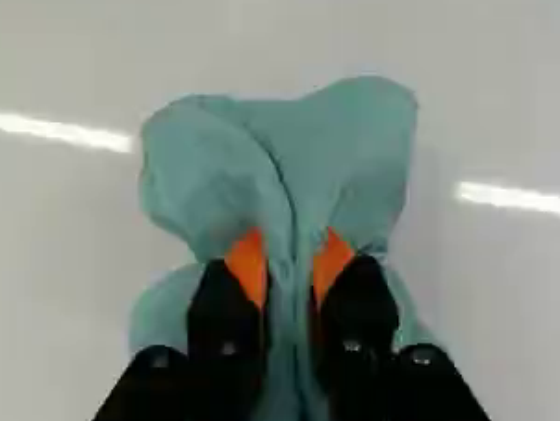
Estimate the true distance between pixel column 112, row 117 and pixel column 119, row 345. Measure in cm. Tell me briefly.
That's roughly 15.6 cm.

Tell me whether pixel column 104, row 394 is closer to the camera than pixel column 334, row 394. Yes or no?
no

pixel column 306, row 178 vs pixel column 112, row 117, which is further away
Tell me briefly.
It would be pixel column 112, row 117.

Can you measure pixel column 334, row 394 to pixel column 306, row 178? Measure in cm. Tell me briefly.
That's roughly 7.1 cm.

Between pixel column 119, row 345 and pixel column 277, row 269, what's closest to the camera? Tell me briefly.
The nearer one is pixel column 277, row 269.

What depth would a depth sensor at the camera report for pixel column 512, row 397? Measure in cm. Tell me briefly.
Roughly 25.1 cm from the viewpoint.

